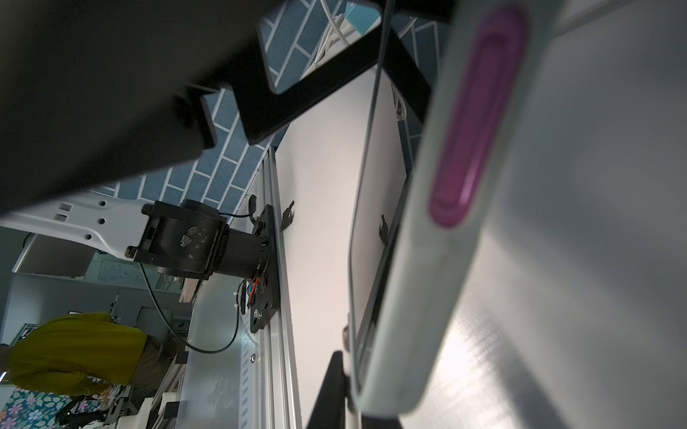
In camera coordinates, pixel (x=622, y=214) has a depth of 9.3 cm.
Between pixel (x=269, y=407) and pixel (x=620, y=401), the one more in the foreground is pixel (x=620, y=401).
Pixel (x=318, y=43) sits 45.7 cm from the camera.
Seen from the camera, pixel (x=261, y=163) lies at a depth of 58.9 cm.
In camera coordinates, pixel (x=317, y=385) has a depth of 20.4 cm.
From where the picture was taken, pixel (x=630, y=176) is about 9.5 cm away.
From pixel (x=317, y=385) to pixel (x=622, y=214) it is 21.7 cm.
The vector from pixel (x=620, y=401) to pixel (x=630, y=176) has a length of 7.7 cm.
